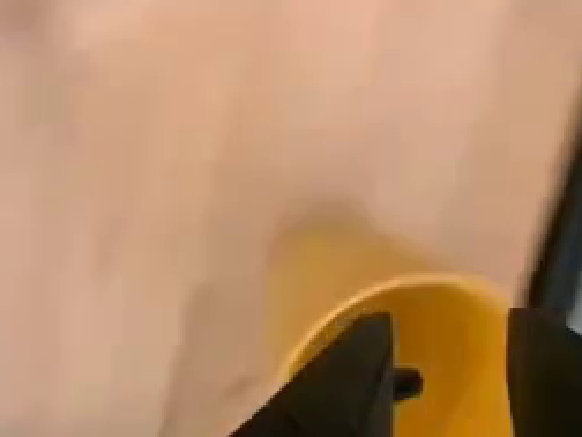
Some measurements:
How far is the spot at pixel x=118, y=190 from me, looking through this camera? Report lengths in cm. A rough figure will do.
29 centimeters.

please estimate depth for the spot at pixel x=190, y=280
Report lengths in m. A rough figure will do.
0.31 meters.

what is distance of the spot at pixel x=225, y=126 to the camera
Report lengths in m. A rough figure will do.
0.29 meters.

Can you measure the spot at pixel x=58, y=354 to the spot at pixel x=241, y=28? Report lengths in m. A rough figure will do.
0.15 meters.

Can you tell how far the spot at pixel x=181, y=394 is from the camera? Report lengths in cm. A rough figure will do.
32 centimeters.

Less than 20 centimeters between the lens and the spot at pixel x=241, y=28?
No.

